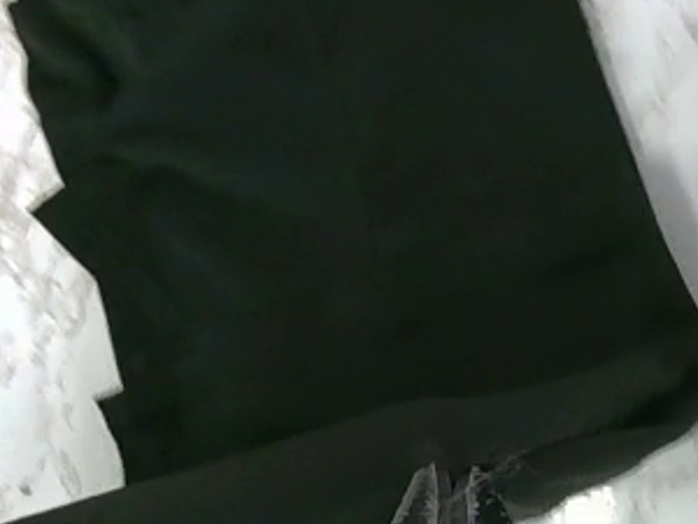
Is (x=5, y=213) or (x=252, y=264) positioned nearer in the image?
(x=252, y=264)

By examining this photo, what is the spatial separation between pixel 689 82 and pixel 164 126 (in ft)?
0.650

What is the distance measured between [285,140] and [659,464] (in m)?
0.173

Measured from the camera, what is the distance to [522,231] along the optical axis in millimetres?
287

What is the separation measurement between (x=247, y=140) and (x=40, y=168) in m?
0.123

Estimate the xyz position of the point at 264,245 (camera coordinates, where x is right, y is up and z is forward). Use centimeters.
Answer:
(-3.0, 0.5, 34.2)

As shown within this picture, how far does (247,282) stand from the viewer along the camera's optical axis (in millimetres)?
345

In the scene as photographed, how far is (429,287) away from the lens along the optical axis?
0.998ft

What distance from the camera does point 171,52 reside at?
0.371m

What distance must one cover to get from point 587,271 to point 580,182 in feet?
0.090

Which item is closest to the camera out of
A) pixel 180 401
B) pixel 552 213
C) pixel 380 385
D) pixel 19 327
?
pixel 552 213

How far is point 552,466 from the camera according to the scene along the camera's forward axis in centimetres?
25.6

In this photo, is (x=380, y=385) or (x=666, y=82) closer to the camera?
(x=666, y=82)

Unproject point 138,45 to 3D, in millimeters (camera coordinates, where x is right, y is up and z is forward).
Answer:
(-81, 84, 381)

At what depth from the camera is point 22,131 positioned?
1.413ft

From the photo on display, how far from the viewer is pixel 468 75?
0.301 metres

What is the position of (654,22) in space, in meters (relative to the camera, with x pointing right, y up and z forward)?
(0.093, 0.072, 0.274)

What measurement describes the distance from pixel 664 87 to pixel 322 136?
120 millimetres

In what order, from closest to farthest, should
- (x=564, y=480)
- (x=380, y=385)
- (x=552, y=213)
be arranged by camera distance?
(x=564, y=480) < (x=552, y=213) < (x=380, y=385)

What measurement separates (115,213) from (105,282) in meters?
0.029

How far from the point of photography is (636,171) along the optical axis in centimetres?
27.2

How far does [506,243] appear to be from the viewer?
11.42 inches

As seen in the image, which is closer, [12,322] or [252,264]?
[252,264]
